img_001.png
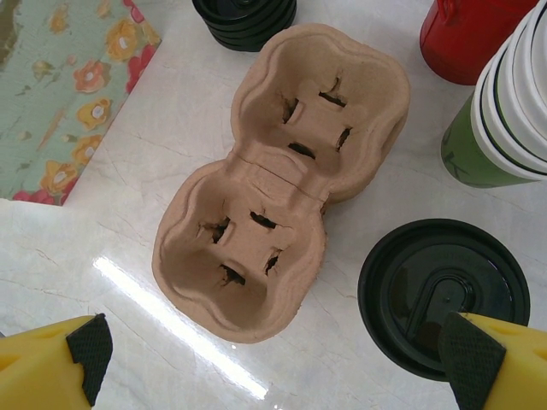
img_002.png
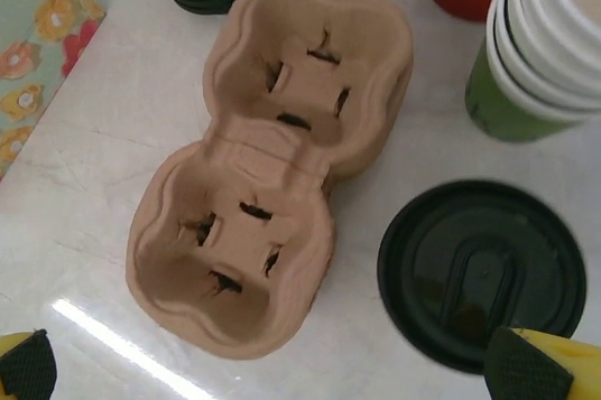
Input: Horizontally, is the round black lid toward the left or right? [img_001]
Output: right
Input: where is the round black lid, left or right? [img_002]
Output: right
